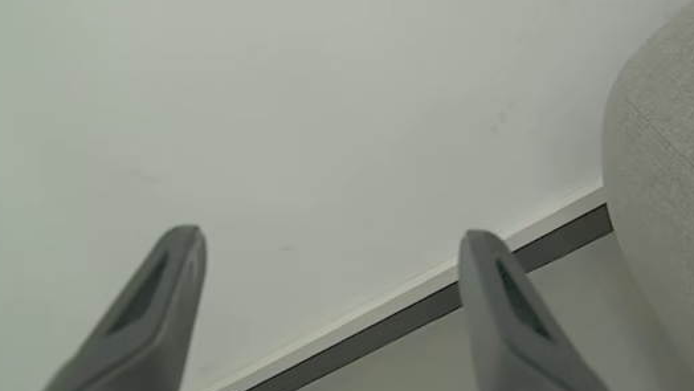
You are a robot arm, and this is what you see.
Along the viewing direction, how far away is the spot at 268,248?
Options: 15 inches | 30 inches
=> 30 inches
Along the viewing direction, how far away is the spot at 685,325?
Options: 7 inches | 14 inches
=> 14 inches
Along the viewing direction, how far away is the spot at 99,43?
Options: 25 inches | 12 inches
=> 25 inches
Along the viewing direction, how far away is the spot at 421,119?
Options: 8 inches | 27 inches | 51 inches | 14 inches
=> 27 inches
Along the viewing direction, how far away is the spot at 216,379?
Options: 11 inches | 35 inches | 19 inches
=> 35 inches
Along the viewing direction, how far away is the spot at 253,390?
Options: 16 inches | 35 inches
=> 35 inches
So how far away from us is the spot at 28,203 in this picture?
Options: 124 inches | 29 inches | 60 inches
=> 29 inches
